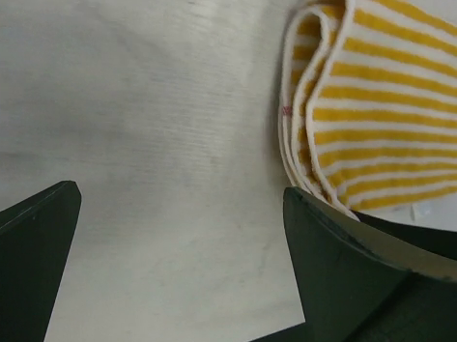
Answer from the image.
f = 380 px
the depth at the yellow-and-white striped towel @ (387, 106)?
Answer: 0.308 metres
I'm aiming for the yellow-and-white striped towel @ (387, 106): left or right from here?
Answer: right
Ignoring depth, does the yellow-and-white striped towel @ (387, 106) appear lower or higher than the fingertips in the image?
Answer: higher
